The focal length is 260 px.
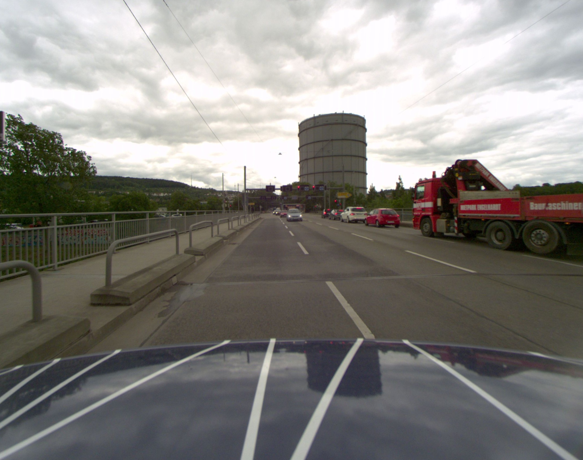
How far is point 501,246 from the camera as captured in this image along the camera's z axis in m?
9.37

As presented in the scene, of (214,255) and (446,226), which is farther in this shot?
(446,226)

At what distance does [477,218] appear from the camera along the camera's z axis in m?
10.4

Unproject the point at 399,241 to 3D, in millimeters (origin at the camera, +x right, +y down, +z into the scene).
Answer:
(4622, 485, 11629)

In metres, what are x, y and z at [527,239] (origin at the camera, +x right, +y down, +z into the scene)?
(7.12, 0.24, 8.46)

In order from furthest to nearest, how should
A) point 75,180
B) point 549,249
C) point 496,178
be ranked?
point 75,180
point 496,178
point 549,249

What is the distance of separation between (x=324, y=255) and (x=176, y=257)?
4.82 meters

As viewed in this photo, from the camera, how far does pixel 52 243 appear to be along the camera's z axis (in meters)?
5.66

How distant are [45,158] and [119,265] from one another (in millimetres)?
55934

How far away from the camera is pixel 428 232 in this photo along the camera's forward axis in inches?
535

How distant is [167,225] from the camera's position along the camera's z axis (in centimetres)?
1203

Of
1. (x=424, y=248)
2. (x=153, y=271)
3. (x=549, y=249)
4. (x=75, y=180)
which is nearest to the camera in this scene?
(x=153, y=271)

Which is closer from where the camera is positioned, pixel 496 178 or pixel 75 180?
pixel 496 178

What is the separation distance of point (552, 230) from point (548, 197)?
94cm

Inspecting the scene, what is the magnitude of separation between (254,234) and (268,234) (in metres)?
1.03

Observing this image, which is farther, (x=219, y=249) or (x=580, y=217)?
(x=219, y=249)

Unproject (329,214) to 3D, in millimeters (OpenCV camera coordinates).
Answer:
(5496, -2287, 38889)

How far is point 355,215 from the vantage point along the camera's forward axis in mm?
26984

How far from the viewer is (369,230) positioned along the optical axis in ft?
58.4

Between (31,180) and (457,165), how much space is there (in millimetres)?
58317

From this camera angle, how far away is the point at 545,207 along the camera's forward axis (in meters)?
7.80

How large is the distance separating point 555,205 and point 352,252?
217 inches

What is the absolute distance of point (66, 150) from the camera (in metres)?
46.2
